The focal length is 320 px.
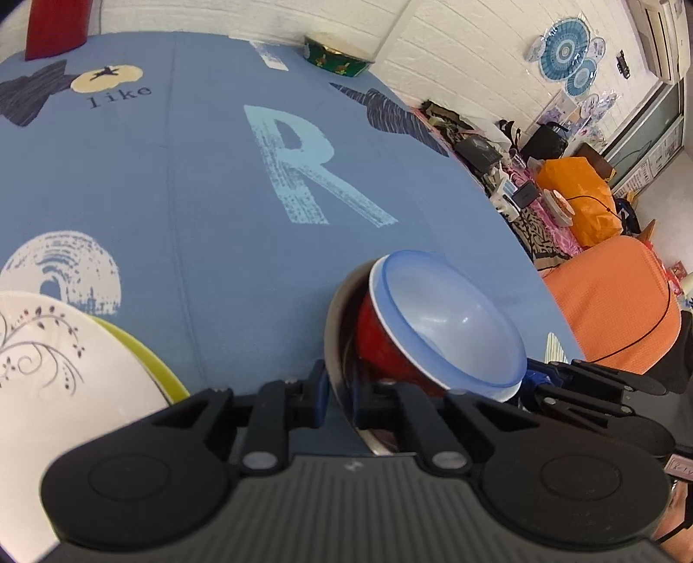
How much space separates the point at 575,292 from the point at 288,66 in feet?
2.757

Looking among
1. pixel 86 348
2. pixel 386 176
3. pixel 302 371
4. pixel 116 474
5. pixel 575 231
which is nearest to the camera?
pixel 116 474

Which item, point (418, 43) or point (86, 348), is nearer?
point (86, 348)

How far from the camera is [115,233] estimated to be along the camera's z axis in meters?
0.171

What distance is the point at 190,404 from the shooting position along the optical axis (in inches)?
3.20

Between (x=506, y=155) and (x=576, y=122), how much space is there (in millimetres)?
792

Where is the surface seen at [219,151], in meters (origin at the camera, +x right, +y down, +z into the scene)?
(-0.128, -0.127, 0.261)

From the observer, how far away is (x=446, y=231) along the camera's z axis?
1.157 ft

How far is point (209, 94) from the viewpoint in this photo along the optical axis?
31.4 centimetres

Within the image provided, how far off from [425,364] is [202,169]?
0.234 meters

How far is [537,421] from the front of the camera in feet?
0.232

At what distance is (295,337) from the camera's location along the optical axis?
0.197m

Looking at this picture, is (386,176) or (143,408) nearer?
(143,408)

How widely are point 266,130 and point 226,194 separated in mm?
125

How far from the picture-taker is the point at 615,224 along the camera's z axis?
3.024ft

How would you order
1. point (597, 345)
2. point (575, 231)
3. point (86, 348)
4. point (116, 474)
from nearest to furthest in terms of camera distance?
point (116, 474), point (86, 348), point (597, 345), point (575, 231)

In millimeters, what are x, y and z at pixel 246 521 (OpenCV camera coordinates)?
(-19, 39, 41)

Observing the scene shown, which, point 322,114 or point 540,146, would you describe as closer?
point 322,114

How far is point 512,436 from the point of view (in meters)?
0.063

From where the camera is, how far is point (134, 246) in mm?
175

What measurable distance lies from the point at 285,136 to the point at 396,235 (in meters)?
0.165

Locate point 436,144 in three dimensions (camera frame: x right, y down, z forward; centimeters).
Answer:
(13.7, -25.2, 51.5)

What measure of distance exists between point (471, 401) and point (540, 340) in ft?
0.981
